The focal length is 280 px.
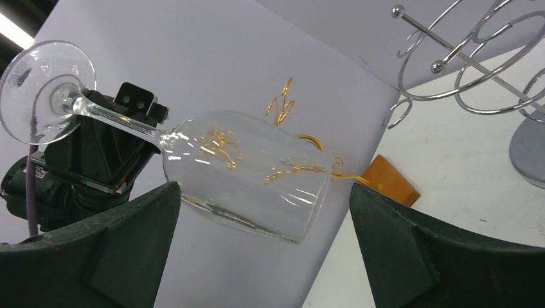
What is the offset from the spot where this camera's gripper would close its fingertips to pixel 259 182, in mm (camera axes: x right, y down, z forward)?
(-3, -2, 4)

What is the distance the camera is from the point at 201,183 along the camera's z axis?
0.157 meters

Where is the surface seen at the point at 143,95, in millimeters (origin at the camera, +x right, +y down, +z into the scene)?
(-144, -66, 315)

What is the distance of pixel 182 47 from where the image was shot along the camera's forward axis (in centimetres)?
74.1

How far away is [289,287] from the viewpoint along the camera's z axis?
772 millimetres

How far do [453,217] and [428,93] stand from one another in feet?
1.269

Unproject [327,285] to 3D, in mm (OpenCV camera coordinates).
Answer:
(145, 337, 705)

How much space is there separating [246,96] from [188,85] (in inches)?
6.16

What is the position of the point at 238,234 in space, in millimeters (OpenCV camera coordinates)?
(-85, 218, 749)

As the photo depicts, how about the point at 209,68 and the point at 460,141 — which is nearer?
the point at 460,141

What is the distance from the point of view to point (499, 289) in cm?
5.6

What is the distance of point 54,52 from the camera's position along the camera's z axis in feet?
0.548

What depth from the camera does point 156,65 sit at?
72.4 centimetres

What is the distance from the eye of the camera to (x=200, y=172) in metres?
0.156

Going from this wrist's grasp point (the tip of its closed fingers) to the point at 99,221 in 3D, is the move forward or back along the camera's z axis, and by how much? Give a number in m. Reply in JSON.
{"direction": "back", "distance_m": 0.058}

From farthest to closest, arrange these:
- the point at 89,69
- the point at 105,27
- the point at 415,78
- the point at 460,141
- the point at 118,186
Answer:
the point at 415,78
the point at 105,27
the point at 460,141
the point at 118,186
the point at 89,69

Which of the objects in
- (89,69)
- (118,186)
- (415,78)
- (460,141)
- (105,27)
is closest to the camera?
(89,69)

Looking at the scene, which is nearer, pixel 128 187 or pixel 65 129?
pixel 65 129

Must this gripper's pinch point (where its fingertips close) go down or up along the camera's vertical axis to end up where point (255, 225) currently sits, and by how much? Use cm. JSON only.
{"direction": "down", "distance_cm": 2.3}

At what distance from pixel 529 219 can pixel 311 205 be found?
0.391 m

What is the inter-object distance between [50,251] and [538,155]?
0.529 metres

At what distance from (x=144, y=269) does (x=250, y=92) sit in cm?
70.2

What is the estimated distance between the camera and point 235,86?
2.515 feet

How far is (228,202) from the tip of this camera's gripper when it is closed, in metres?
0.024

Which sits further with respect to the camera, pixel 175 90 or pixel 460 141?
pixel 175 90

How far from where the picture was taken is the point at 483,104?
537mm
